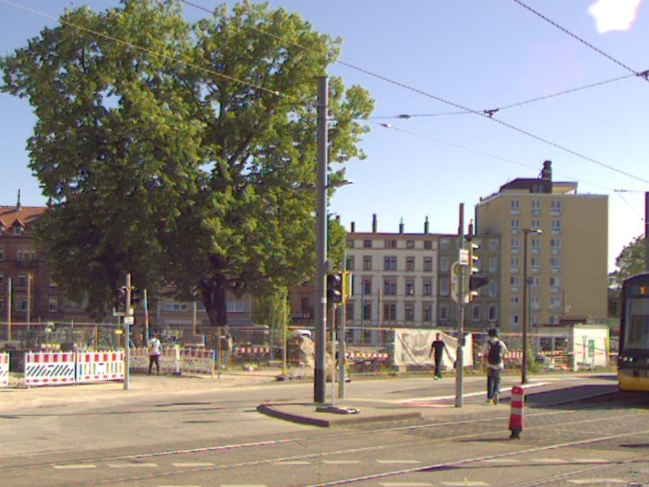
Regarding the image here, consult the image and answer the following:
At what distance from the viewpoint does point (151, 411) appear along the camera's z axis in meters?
17.3

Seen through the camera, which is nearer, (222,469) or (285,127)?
(222,469)

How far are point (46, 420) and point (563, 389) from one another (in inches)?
585

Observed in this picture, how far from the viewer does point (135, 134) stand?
54.9 m

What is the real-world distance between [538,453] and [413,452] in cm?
163

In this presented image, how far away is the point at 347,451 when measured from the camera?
11931 millimetres

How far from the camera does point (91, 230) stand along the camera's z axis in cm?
5110

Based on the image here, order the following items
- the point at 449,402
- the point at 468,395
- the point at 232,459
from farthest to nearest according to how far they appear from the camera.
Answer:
1. the point at 468,395
2. the point at 449,402
3. the point at 232,459

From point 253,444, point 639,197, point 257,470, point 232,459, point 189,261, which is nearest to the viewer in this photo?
point 257,470

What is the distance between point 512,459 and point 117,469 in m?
4.94

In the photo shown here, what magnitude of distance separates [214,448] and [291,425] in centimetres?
339

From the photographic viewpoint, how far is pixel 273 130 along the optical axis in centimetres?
5516

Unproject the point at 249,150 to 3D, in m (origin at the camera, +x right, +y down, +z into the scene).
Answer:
(-4.91, -5.63, 59.55)

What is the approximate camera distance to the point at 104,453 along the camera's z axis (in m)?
10.9

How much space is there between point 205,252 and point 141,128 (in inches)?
355

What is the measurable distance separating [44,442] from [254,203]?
39388 mm

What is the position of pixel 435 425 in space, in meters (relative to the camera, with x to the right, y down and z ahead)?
(1.78, 2.91, 15.75)

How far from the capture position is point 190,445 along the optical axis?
1215cm

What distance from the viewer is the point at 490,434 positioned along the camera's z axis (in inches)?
580

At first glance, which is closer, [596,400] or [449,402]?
[449,402]

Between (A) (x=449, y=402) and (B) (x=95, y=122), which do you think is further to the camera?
(B) (x=95, y=122)

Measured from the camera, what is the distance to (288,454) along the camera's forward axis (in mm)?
11571

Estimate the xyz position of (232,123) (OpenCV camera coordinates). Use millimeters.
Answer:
(-5755, -7004, 57363)
